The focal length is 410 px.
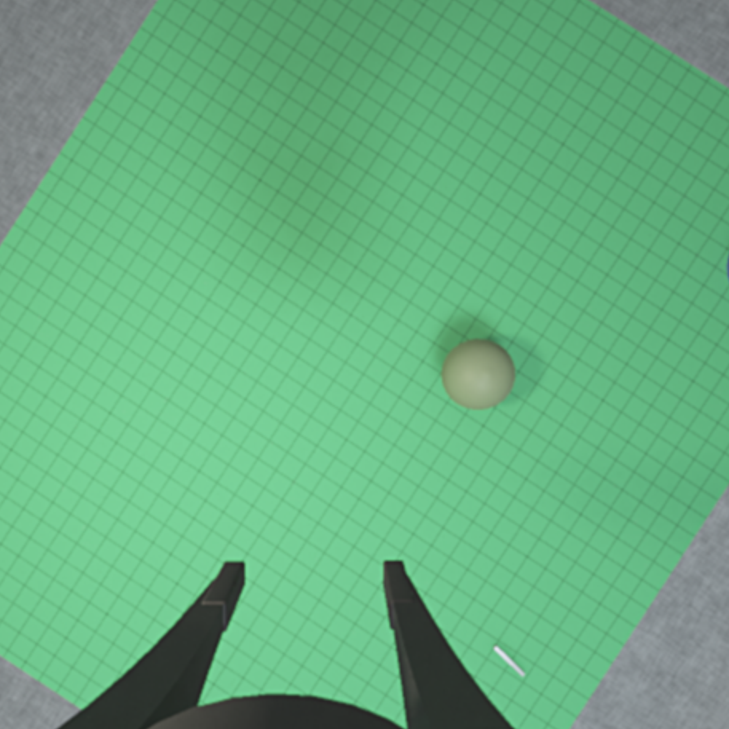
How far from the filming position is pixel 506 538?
1.336 ft

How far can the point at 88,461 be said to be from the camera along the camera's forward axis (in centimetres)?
41.3

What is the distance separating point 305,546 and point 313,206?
1.141 feet

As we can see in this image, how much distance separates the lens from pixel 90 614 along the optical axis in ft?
1.318

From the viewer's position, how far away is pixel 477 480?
1.350 ft

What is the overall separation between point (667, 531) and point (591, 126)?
1.373 feet

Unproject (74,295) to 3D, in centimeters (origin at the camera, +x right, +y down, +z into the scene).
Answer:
(-29.9, -6.8, 42.5)

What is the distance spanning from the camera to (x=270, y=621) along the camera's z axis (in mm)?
401

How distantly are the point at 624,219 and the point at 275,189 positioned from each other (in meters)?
0.357

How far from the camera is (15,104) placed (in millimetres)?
1319

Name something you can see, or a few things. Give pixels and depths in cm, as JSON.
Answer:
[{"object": "ball", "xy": [477, 374], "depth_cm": 35.3}]

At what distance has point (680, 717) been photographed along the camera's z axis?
118.5cm

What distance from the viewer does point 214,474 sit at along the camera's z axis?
412mm

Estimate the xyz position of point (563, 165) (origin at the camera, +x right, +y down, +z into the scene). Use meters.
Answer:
(0.202, -0.200, 0.434)

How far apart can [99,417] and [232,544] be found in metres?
0.189
